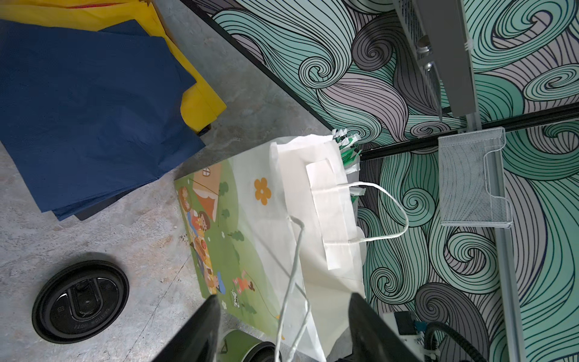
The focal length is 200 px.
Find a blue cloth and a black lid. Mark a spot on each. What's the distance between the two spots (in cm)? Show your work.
Blue cloth: at (95, 133), depth ≈ 24.0 cm
Black lid: at (81, 300), depth ≈ 25.3 cm
Difference across the image ≈ 19.5 cm
Depth difference = 25.3 - 24.0 = 1.3 cm
Straight-line distance = sqrt(difference across the image^2 + depth difference^2) = sqrt(19.5^2 + 1.3^2) = 19.5 cm
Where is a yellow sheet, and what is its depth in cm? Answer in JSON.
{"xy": [202, 103], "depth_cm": 34.9}
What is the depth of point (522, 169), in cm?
59.6
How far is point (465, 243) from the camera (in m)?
0.639
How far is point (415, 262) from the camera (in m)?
0.718
